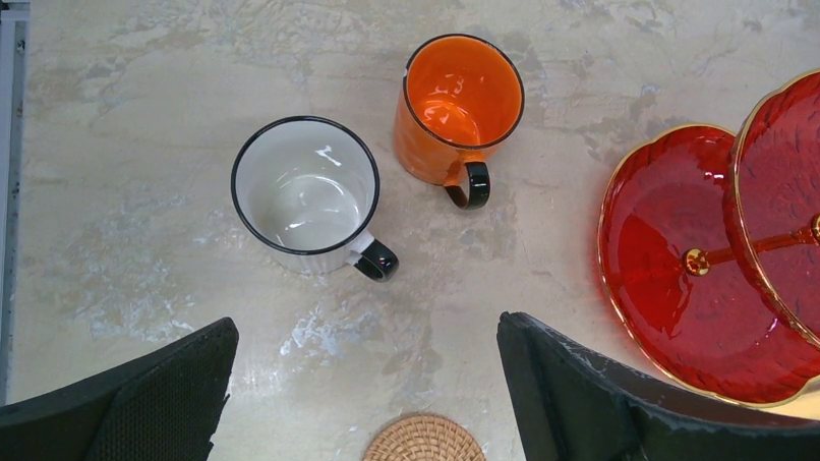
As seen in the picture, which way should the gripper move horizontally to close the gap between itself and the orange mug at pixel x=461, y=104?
right
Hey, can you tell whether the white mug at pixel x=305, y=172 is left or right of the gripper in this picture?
left
